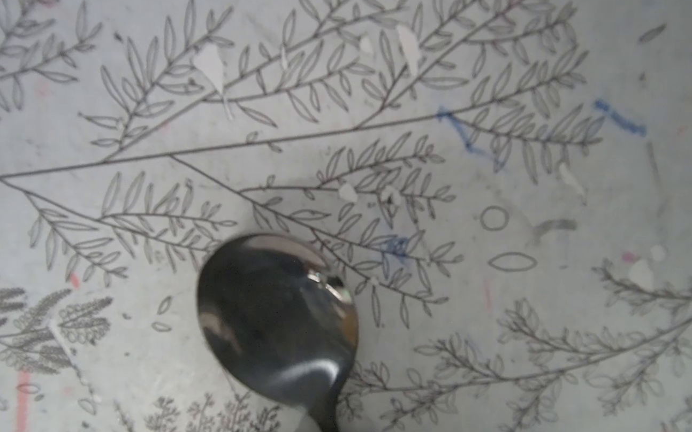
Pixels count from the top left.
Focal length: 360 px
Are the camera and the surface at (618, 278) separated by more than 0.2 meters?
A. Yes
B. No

B

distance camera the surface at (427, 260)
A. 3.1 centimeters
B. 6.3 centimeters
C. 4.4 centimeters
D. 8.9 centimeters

D

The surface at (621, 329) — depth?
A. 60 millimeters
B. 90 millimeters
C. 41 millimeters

B

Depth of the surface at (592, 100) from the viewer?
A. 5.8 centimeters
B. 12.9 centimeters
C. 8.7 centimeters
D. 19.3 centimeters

C

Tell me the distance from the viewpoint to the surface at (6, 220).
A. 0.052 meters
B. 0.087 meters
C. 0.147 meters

B

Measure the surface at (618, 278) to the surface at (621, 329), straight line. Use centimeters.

1.2 centimeters

